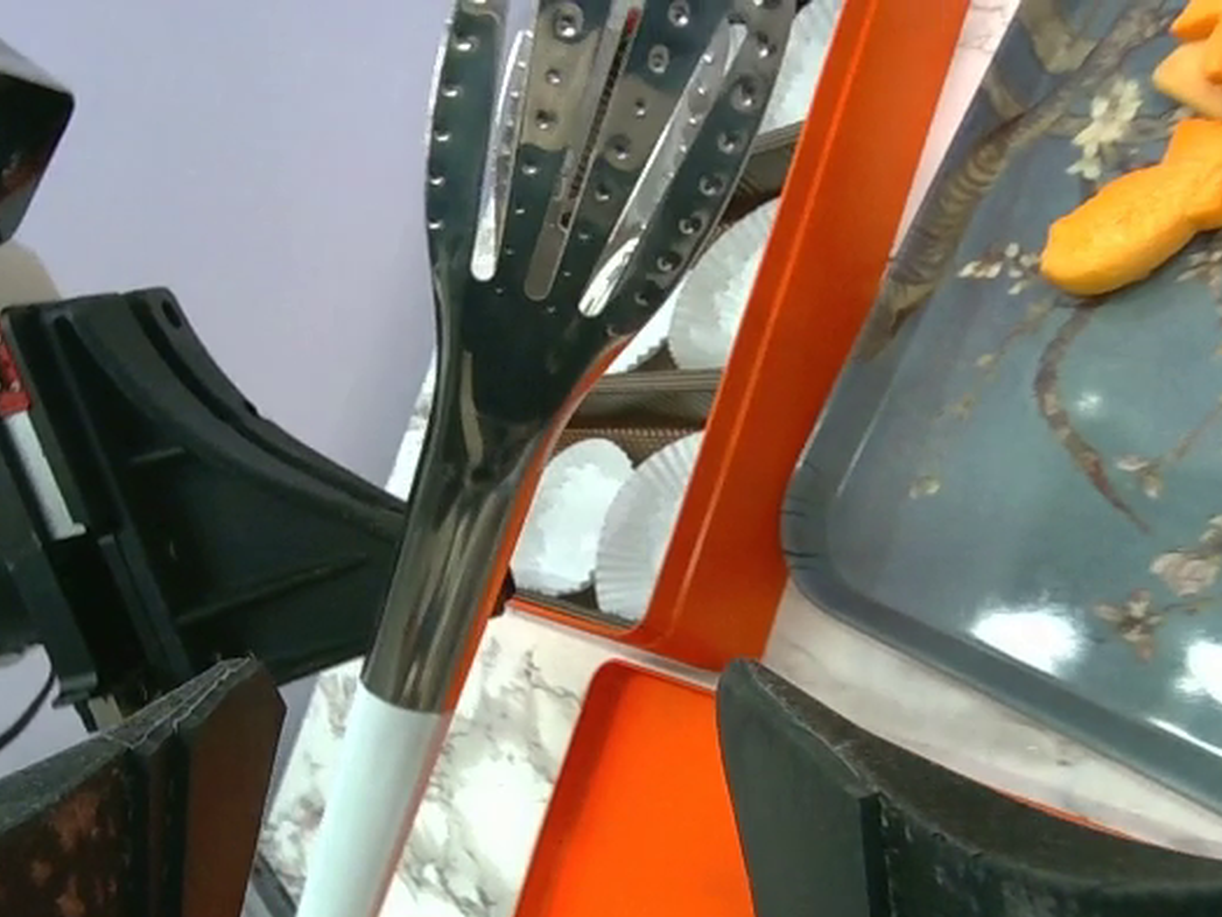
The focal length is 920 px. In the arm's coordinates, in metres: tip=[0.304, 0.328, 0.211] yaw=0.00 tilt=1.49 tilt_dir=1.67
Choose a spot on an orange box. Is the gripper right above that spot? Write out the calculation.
Orange box: at (719, 589)
Where the gripper would land: (1046, 868)
Gap right in the picture ≈ -0.069 m
Gap up in the picture ≈ 0.111 m
Picture right, in the arm's axes = (cos(yaw), sin(yaw)) = (cos(0.00), sin(0.00)) = (1.000, 0.000)
Picture up, in the arm's axes = (-sin(yaw), cos(yaw)) = (0.000, 1.000)
Move = gap right · picture right + gap up · picture up = -0.069 · (1.000, 0.000) + 0.111 · (0.000, 1.000) = (-0.069, 0.111) m
Target = tip + move = (0.304, 0.328) + (-0.069, 0.111) = (0.235, 0.439) m
Length of the move = √((-0.069)² + 0.111²) = 0.131 m
Lined up (within 0.02 m)? 0.131 ≥ 0.02, so no
